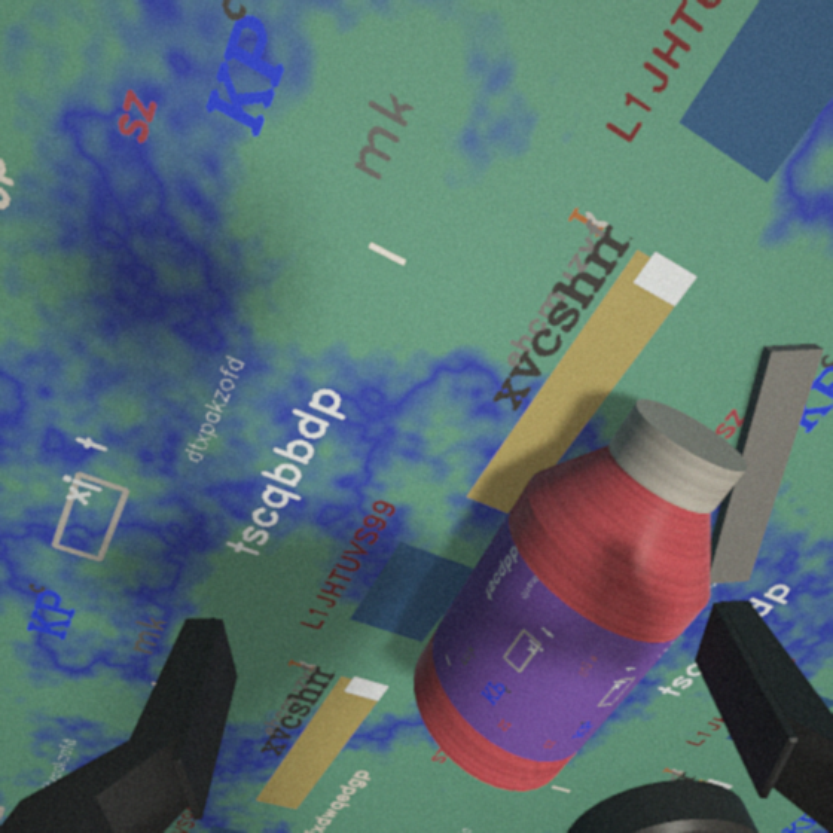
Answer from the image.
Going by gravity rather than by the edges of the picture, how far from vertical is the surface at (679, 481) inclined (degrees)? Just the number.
67
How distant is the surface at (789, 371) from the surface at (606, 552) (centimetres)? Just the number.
8.0
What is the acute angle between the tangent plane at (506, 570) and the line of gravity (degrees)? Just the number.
13
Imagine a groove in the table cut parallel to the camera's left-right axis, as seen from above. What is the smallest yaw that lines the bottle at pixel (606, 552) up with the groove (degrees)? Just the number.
66
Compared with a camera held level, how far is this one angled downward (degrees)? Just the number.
60
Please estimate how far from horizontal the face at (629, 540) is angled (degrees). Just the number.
44
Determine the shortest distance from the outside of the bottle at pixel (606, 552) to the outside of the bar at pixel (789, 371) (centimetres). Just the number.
2.5
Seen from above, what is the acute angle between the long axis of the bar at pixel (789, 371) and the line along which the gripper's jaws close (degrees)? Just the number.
90
